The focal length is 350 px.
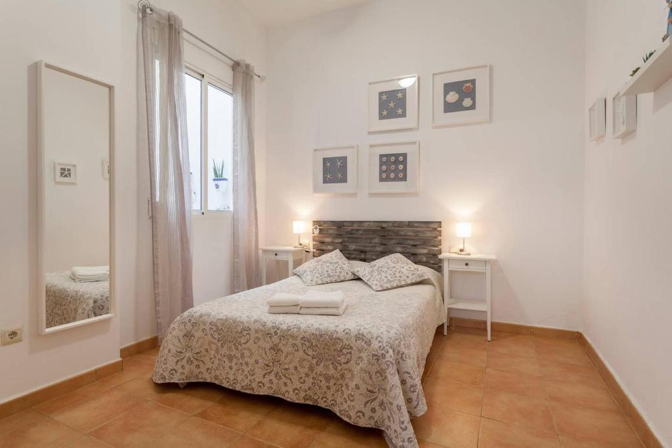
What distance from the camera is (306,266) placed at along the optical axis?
11.3 ft

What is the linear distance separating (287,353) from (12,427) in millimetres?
1454

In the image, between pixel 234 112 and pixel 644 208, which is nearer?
pixel 644 208

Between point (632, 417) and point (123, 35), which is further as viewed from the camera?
point (123, 35)

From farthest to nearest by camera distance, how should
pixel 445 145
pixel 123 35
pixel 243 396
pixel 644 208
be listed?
1. pixel 445 145
2. pixel 123 35
3. pixel 243 396
4. pixel 644 208

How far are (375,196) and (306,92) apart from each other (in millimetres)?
1555

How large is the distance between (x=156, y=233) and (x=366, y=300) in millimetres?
1783

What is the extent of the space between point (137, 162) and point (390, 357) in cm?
245

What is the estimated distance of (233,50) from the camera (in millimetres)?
3945

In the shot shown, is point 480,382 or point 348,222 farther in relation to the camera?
point 348,222

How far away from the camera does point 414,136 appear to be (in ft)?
12.3

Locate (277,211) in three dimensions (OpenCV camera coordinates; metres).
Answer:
(-0.74, -0.16, 4.46)

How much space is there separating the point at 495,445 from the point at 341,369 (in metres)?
0.82

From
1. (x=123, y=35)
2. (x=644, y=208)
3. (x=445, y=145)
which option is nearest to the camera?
(x=644, y=208)

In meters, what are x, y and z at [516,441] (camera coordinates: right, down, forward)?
(0.90, 1.08, 1.75)

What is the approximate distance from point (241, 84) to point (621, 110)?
3423 millimetres

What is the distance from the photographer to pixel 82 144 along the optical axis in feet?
7.57

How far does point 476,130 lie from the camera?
11.5ft

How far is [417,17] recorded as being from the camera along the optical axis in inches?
147

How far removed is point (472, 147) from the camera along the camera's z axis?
353 cm

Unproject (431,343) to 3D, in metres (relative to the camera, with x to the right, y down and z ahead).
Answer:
(0.74, 0.92, 2.73)

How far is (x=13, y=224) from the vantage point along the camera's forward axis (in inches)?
77.6

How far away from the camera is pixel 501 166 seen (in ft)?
11.3
